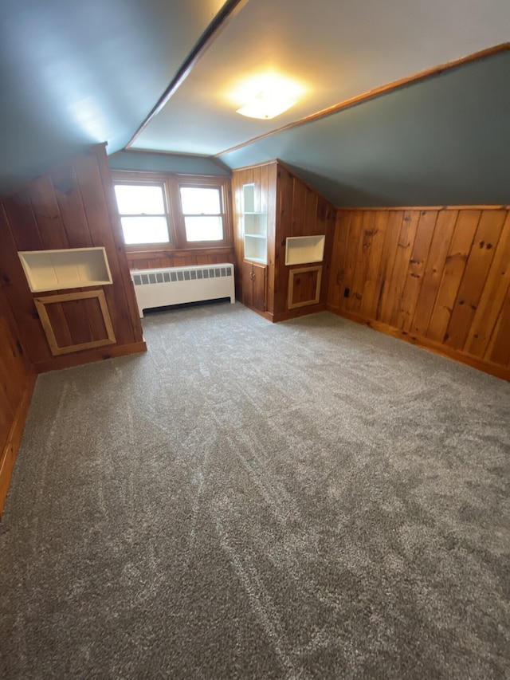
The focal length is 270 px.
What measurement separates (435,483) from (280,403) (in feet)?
3.47

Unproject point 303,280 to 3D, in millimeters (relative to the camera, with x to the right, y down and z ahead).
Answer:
(672, -833, 3791)

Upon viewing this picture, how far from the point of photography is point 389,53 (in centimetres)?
125

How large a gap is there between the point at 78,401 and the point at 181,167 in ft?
10.7

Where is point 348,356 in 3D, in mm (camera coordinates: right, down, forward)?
(969, 173, 2814)

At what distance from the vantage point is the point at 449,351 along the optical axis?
2.78 m

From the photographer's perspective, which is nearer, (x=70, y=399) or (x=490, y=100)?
(x=490, y=100)

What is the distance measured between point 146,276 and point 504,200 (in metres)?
3.85

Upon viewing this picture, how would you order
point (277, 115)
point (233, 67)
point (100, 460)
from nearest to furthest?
point (233, 67) < point (100, 460) < point (277, 115)

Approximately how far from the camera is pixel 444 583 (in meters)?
1.11

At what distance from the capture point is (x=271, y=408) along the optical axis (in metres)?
2.08

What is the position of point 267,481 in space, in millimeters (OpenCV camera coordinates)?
(69, 791, 1517)

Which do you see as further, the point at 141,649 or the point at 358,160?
the point at 358,160

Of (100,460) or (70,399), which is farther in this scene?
(70,399)

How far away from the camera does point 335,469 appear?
1593 millimetres

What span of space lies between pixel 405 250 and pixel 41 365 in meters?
3.87

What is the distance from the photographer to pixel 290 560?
1182 millimetres

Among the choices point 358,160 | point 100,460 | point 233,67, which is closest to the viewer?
point 233,67

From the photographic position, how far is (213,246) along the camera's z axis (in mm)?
4289

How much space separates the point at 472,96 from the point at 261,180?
232cm

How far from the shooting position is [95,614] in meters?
1.02

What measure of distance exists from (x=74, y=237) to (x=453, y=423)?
337 centimetres

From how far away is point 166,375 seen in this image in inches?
98.7
